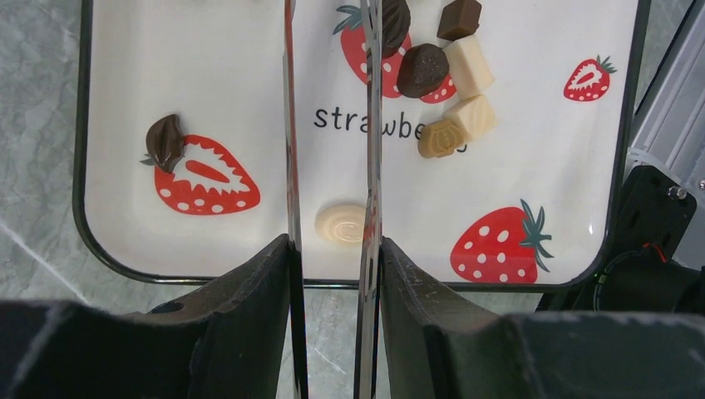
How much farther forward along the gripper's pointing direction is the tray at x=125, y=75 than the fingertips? ~93 millimeters.
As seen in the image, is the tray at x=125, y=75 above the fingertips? Yes.
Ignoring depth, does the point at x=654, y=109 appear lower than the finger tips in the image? No.
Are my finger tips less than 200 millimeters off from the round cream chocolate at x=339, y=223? Yes.
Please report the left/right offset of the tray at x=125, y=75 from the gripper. 118 millimeters left.
